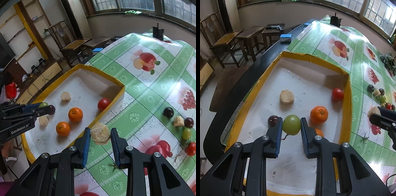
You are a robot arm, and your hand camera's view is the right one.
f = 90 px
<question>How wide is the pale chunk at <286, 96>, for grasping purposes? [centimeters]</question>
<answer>about 3.1 cm</answer>
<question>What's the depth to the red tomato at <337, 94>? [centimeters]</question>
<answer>about 19.1 cm</answer>
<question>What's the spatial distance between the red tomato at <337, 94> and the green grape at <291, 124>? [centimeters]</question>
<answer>about 13.9 cm</answer>
